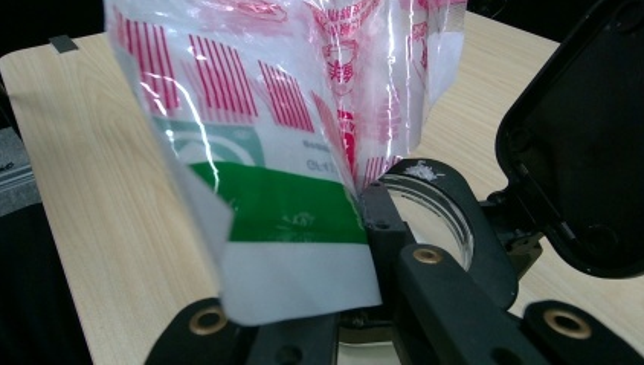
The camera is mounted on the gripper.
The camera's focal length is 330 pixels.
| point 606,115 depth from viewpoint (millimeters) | 104 |
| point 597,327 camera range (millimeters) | 56 |
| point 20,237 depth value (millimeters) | 293 |
